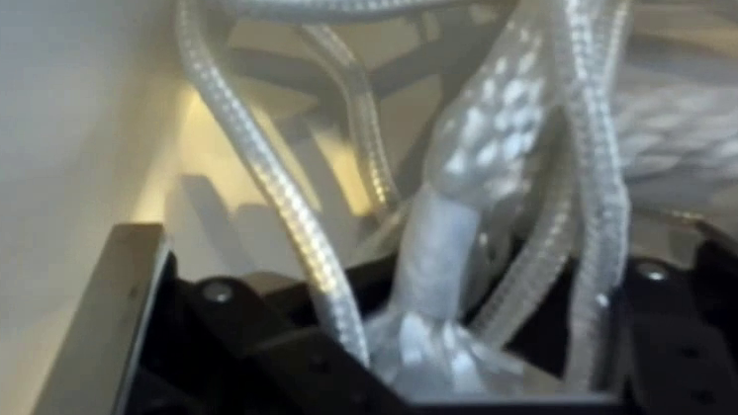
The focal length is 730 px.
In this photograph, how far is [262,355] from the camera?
10.1 centimetres

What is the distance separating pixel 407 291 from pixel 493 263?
0.063 ft

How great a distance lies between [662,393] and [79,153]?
0.116 meters

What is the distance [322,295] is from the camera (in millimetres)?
128

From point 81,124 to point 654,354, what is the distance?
0.365 ft

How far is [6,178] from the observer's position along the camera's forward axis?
127 millimetres

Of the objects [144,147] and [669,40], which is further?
[144,147]

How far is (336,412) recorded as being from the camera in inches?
3.53

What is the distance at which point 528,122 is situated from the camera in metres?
0.135

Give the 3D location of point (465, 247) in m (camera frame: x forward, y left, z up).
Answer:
(0.138, -0.018, -0.007)

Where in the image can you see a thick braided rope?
(500, 122)

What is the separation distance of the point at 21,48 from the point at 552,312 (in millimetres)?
105

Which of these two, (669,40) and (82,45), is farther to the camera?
(669,40)

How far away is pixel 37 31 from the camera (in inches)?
4.54

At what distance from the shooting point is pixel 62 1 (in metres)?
0.119

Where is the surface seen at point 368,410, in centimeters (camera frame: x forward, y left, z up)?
(9.0, 0.0, -2.5)

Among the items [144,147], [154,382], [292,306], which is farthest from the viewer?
[144,147]

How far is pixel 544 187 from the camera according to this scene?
141 mm
